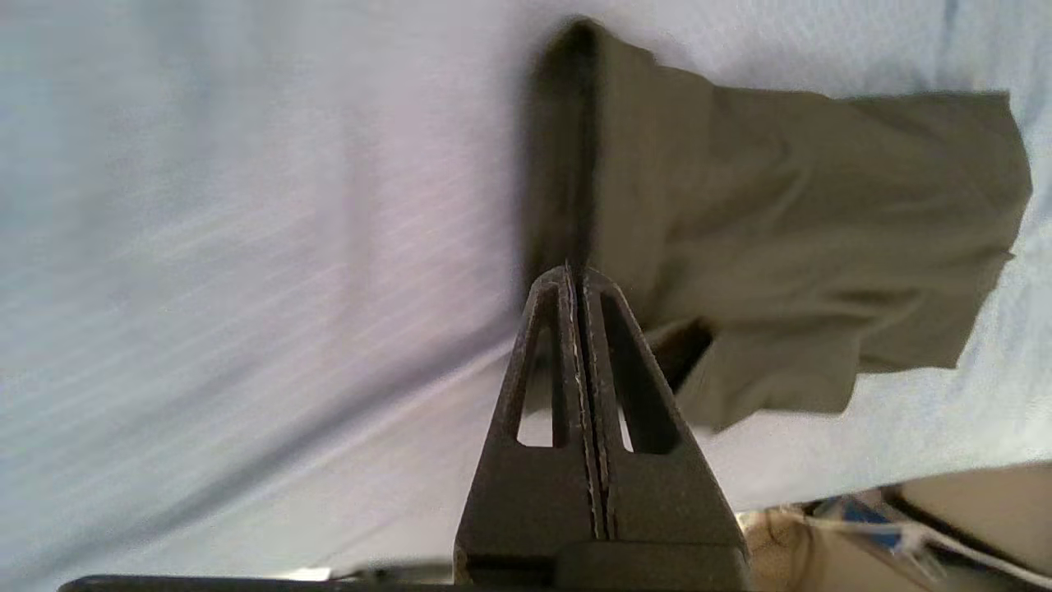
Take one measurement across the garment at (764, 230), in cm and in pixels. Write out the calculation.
True size ~ 15.4 cm
Opposite edges: (731, 423), (789, 92)
Size in the image = sqrt((789 - 731)**2 + (423 - 92)**2) = 336 px
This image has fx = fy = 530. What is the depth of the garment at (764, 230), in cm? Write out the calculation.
Distance from the camera = focal length * true size / size in the image = 530 * 15.4 / 336 = 24.3 cm
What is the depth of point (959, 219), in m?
0.28
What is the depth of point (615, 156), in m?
0.19
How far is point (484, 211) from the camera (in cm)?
20.6
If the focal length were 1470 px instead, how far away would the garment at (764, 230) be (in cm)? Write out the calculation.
Distance from the camera = focal length * true size / size in the image = 1470 * 15.4 / 336 = 67.4 cm
